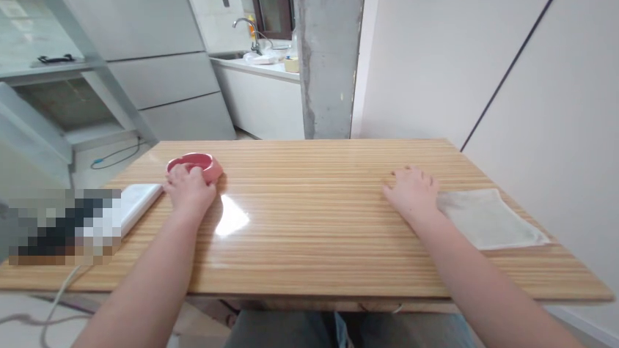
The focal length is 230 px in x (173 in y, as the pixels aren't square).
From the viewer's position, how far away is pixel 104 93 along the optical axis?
1556mm

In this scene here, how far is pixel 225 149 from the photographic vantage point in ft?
2.082

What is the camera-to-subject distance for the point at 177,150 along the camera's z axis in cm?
64.8

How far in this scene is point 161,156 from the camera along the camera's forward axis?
618 mm

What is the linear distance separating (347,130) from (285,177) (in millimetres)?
442

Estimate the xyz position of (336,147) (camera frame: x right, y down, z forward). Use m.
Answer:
(0.075, -0.097, 0.614)

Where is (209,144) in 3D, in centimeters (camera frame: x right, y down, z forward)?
(-30.5, -12.1, 67.9)

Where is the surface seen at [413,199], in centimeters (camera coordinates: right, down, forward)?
(16.7, 5.0, 38.2)

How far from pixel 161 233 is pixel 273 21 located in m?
2.146

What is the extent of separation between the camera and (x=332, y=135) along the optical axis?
93.9cm

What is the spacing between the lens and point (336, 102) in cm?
78.0

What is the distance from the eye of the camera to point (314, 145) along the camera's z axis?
62.2 centimetres

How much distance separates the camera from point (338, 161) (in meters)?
0.568

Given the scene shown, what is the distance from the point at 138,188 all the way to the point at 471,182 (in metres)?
0.716

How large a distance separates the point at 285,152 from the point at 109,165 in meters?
2.065

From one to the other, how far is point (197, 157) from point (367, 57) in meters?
0.620

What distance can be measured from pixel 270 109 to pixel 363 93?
1.055 meters

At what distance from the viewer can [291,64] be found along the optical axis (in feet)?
3.158
